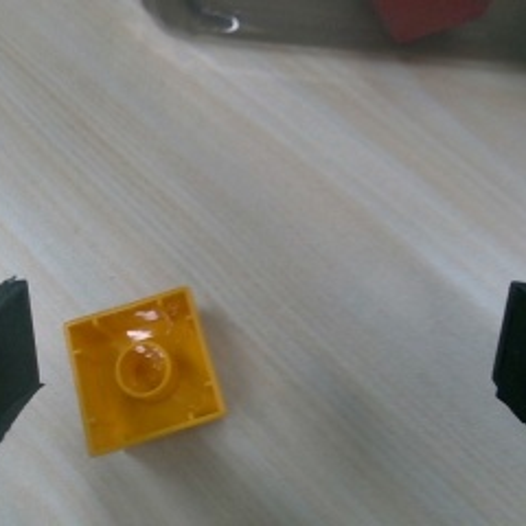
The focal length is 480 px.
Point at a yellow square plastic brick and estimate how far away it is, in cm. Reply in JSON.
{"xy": [147, 389], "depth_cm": 11.8}
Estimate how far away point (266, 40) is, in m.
0.169
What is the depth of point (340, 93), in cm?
16.2
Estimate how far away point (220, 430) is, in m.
0.128
